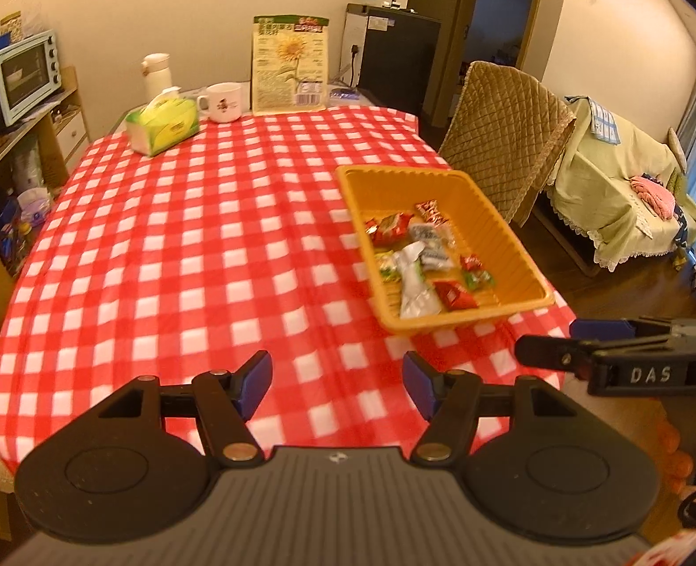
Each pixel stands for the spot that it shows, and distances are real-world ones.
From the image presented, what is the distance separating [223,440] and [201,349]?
0.279 meters

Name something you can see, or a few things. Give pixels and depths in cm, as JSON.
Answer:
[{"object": "basket", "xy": [492, 209], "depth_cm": 43.2}, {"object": "snacks", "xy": [417, 280], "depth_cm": 37.8}, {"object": "tablecloth", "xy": [178, 245], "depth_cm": 40.1}]

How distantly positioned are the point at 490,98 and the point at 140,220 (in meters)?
1.053

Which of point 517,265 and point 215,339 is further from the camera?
point 517,265

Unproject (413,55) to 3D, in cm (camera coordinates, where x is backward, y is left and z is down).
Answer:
(-103.5, -26.0, -87.0)

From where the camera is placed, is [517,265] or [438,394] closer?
[438,394]

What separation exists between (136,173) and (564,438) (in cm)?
67.5

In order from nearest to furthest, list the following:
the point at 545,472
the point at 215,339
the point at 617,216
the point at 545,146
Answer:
the point at 545,472 → the point at 215,339 → the point at 545,146 → the point at 617,216

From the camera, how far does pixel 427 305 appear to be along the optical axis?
0.358m

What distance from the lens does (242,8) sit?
93.9cm

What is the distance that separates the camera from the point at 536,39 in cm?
142.3

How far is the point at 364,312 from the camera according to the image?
1.208 feet

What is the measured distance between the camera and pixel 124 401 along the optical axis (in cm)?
7.3

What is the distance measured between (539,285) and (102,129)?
68.25 inches

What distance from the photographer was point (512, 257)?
1.270 feet

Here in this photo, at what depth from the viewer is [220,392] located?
8.6 centimetres

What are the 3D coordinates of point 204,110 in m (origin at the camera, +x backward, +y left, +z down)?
(-0.653, 0.337, -0.407)

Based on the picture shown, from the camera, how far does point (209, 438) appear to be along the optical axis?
0.063 meters
